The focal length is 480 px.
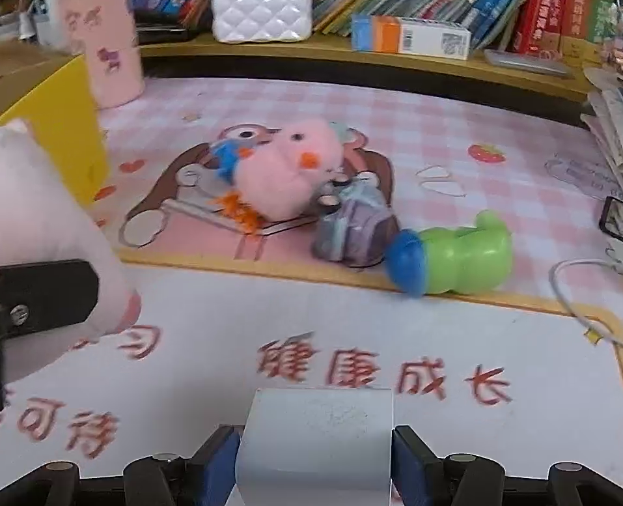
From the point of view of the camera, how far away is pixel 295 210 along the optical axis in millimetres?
323

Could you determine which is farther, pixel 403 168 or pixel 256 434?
pixel 403 168

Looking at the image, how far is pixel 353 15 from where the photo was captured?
57.1cm

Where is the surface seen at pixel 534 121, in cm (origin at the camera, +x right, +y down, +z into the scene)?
(27.0, -16.8, 53.7)

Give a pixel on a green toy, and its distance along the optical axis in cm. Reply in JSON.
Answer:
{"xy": [458, 259], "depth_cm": 27.6}

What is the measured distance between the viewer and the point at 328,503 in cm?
11.9

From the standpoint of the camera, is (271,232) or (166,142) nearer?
(271,232)

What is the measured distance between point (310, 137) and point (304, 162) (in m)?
0.017

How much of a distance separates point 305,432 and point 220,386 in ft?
0.423

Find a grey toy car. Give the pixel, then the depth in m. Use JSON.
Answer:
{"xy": [351, 226], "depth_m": 0.302}

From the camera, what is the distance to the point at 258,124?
0.494 meters

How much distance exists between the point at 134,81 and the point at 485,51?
0.449m

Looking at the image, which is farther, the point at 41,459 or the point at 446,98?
the point at 446,98

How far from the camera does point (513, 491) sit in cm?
7.9

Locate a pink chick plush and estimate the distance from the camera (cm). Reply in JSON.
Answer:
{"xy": [293, 165], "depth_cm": 30.6}

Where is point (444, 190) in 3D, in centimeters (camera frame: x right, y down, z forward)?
(11.2, -5.4, 39.8)

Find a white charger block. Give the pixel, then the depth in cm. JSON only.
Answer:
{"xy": [316, 448], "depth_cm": 12.4}

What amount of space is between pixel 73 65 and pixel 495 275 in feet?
1.118

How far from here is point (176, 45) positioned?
0.618m

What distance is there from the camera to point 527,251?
339 mm

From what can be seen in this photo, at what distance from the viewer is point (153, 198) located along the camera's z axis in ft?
1.262
